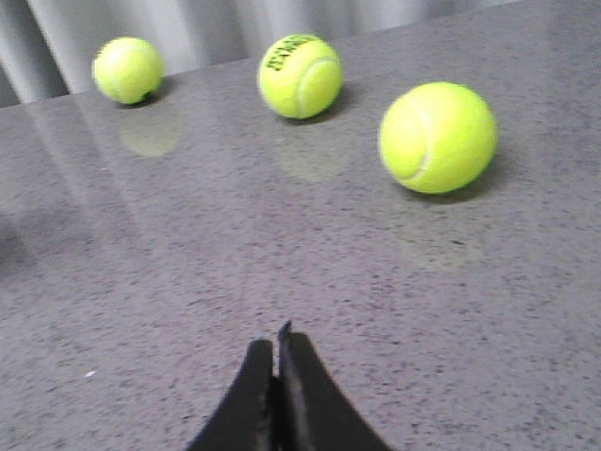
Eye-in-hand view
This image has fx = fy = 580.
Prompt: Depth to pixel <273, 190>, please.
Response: Maybe 405 mm.

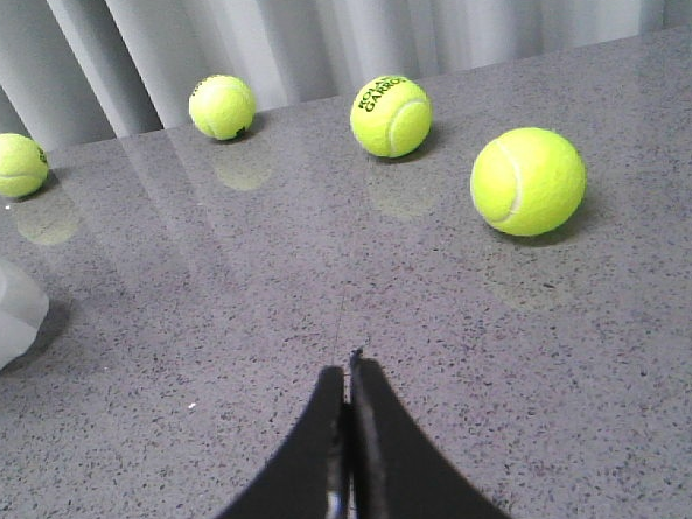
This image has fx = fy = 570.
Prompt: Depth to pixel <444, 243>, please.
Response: Maybe 380 mm.

